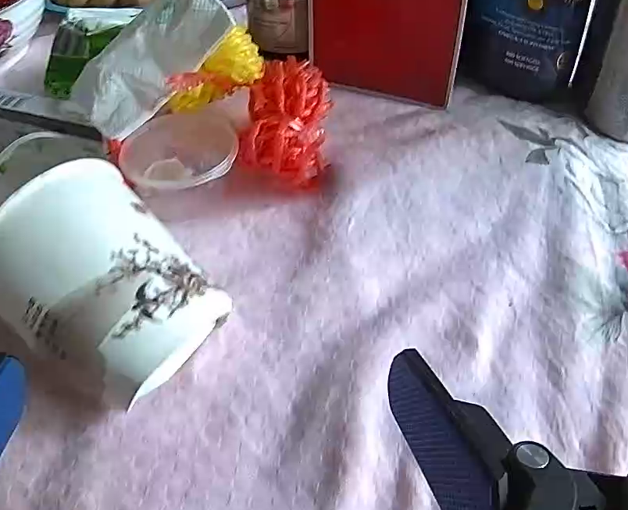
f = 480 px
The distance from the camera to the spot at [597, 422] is 16.8 cm.
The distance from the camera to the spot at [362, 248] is 21.9 cm.
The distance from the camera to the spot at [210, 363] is 18.2 cm.
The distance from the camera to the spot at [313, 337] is 19.2 cm.
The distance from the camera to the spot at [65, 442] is 15.5 cm.
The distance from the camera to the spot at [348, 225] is 22.5 cm.
